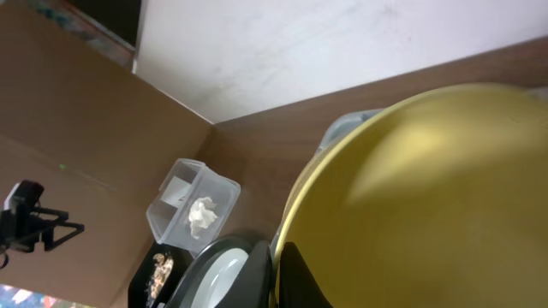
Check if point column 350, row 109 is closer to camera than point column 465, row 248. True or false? False.
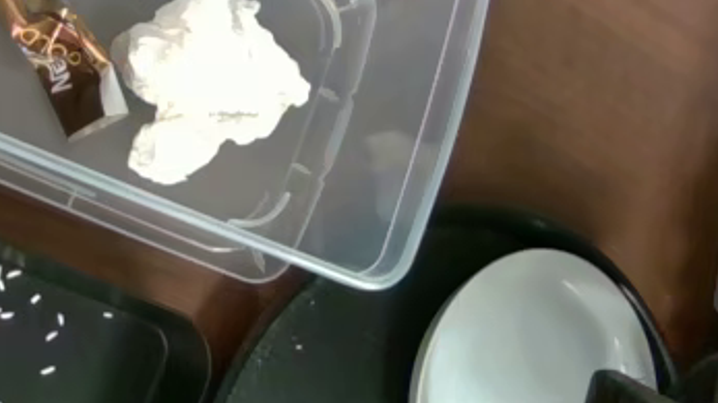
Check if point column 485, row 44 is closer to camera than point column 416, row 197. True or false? False.
